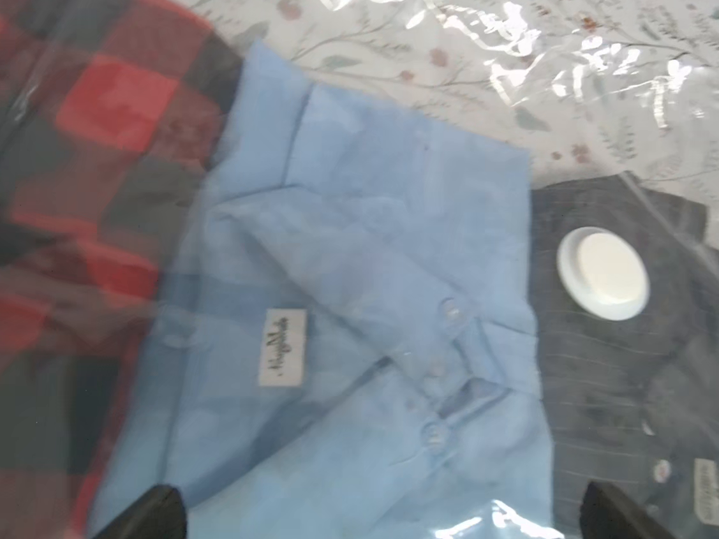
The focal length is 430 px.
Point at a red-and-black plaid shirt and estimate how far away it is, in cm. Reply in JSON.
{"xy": [22, 94], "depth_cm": 19.1}
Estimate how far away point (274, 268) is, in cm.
20.0
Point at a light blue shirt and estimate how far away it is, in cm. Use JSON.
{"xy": [366, 487], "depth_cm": 18.5}
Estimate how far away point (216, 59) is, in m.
0.216
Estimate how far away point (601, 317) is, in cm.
24.2
